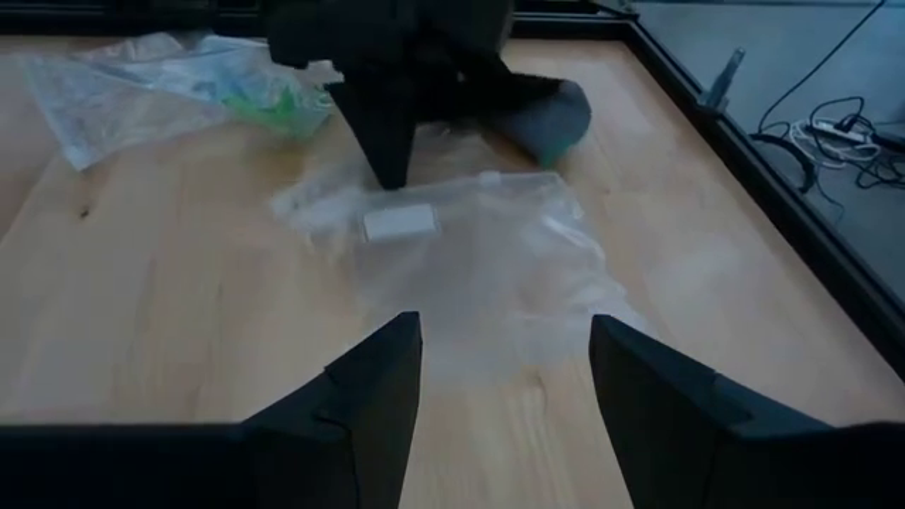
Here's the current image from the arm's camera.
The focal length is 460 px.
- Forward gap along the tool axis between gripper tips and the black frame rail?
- About 16.0 centimeters, forward only.
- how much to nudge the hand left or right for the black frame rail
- About 24.5 centimeters right, I think.
